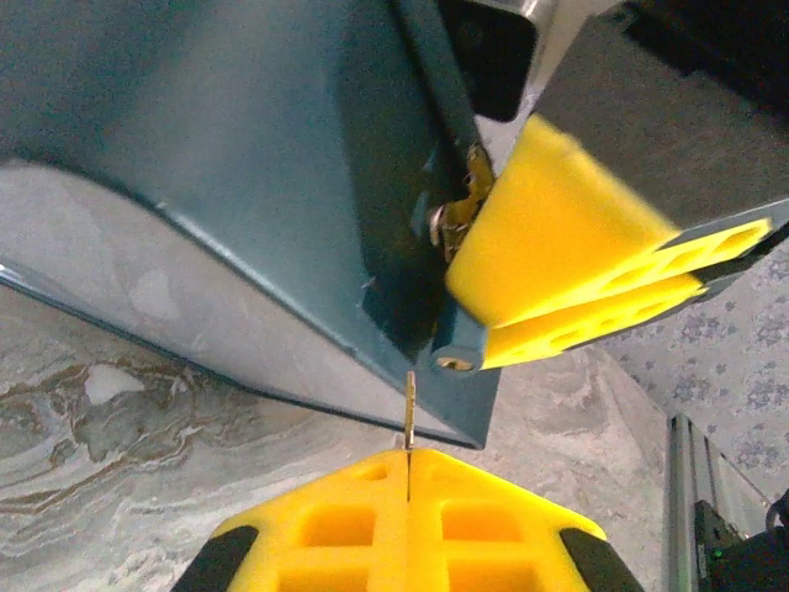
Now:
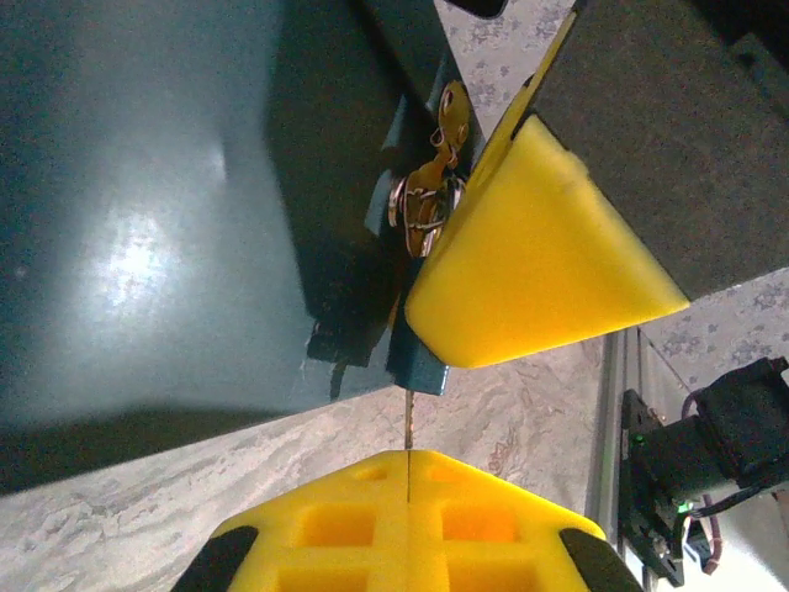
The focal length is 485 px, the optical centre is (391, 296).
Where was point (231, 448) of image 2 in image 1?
hidden
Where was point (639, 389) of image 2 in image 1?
[713, 502]
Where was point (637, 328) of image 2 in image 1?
[704, 435]
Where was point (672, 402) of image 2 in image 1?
[754, 518]
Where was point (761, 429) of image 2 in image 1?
out of view
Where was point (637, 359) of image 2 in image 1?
[708, 470]
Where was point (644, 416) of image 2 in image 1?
[721, 530]
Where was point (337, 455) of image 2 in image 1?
hidden
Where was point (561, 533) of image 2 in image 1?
on the gripper
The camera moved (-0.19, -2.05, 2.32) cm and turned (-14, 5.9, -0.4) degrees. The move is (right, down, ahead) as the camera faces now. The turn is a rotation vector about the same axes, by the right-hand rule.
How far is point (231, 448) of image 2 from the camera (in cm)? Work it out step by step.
In image 1: hidden, so can't triangulate
Depth ≈ 19.5 cm
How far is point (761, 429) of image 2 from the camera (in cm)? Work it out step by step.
In image 1: out of view, so can't triangulate
Depth ≈ 34.2 cm
